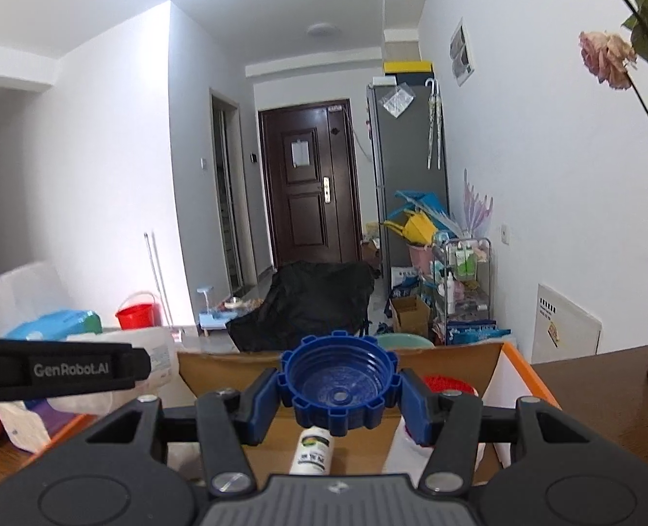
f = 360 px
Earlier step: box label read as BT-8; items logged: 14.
Input: How far into the scene is the small white bottle at pixel (312, 450), counting from the camera, in metres? Number only.
Output: 0.231
Input: camera to point (164, 44) distance pls
(in metres) Number only.
Output: 2.208
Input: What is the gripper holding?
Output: The gripper is holding a round blue cap with a ridged edge.
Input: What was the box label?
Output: It was BT-8.
Input: Need depth of the brown table at pixel (630, 426) from the camera. (in metres) Number only.
Output: 0.207
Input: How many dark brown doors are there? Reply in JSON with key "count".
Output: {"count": 1}
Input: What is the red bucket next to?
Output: The red bucket is next to the white wall, by some thin upright poles.
